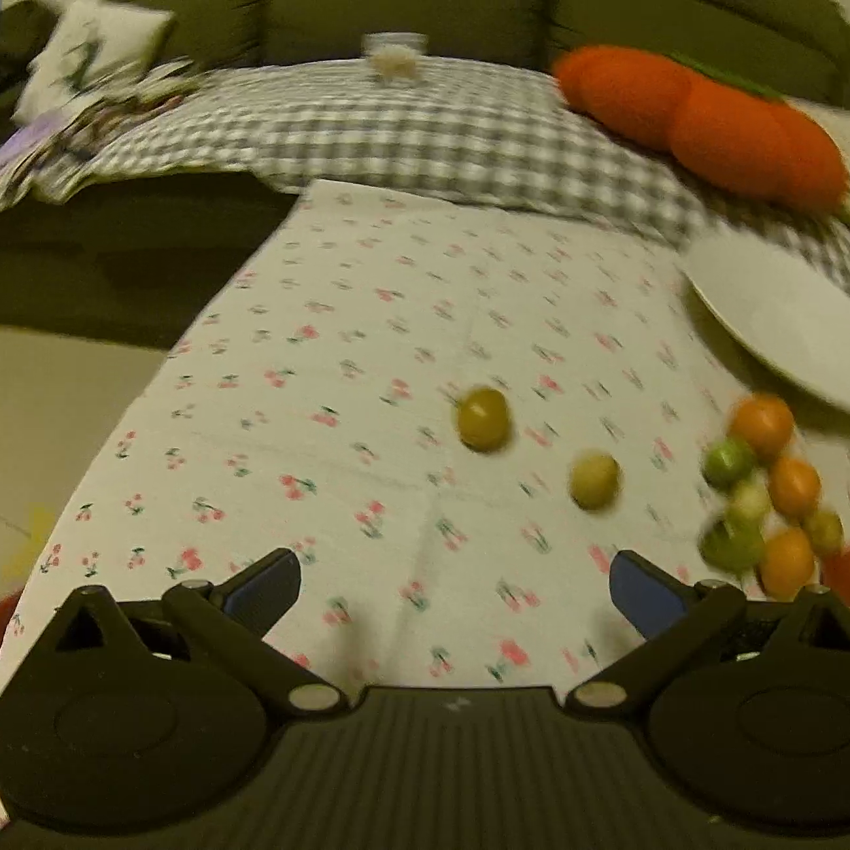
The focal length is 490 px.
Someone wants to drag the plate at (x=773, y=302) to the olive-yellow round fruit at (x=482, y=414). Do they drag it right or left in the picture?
left
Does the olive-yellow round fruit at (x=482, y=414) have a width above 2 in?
No
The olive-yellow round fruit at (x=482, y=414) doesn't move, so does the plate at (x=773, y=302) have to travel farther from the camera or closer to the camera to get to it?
closer
